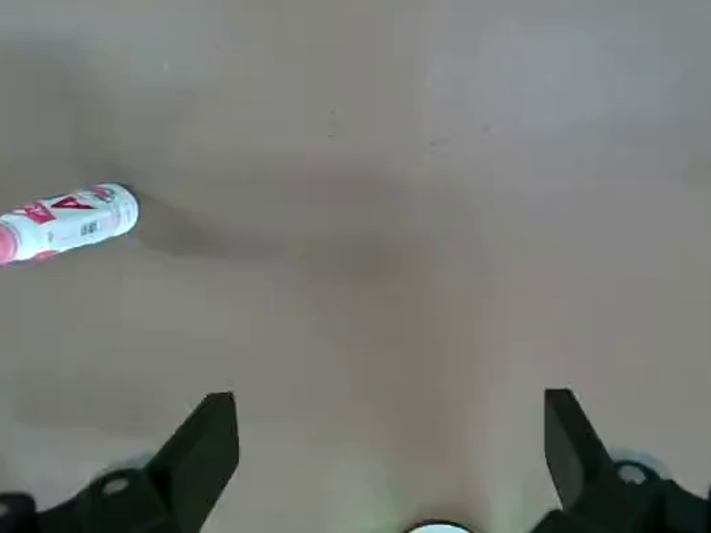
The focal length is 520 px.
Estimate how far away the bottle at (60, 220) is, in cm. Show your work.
Actual size ≈ 5.9 cm
Edge pixels: (53, 197), (69, 250)
Size in pixels = √((69 − 53)² + (250 − 197)²) = 55 px
Depth = focal length × actual size / size in pixels = 520 × 5.9 / 55 = 55.8 cm
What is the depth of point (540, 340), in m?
0.67
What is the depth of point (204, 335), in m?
0.69
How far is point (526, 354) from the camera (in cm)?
67.3
